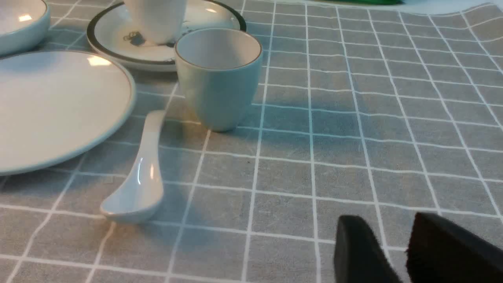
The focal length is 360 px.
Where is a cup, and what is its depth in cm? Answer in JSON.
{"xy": [217, 52], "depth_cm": 33.5}
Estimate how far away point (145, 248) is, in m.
0.24
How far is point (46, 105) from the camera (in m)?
0.34
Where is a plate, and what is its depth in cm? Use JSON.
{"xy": [68, 91], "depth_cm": 35.6}
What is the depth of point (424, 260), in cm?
10.5
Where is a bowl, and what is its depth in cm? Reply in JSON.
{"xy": [16, 18], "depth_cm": 48.0}
